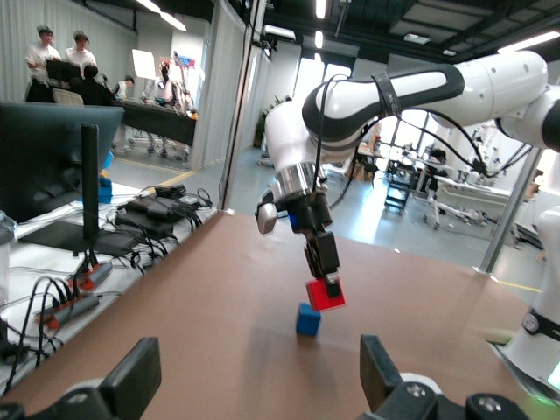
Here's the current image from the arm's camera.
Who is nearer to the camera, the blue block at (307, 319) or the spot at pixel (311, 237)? The spot at pixel (311, 237) is closest.
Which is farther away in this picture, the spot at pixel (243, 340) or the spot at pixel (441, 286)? My answer is the spot at pixel (441, 286).
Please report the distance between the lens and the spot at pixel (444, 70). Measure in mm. It's 532 millimeters away.
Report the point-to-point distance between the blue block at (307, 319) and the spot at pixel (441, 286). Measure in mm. The distance is about 696 millimeters.
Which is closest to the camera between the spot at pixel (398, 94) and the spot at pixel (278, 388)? I'd say the spot at pixel (398, 94).
